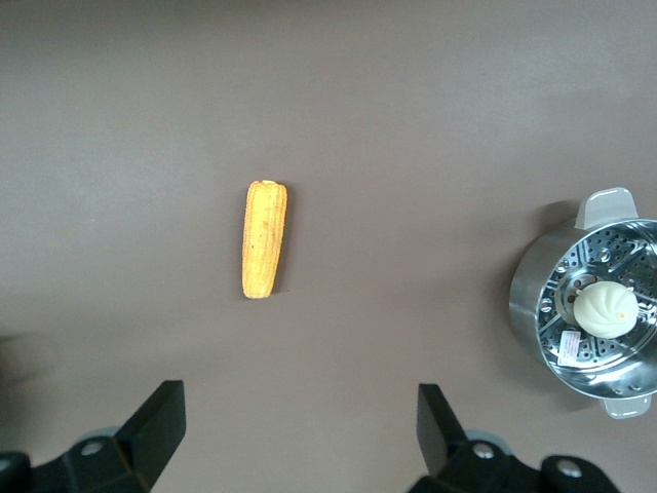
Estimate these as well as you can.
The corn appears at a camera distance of twenty inches.
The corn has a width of two inches.
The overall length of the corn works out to six inches.
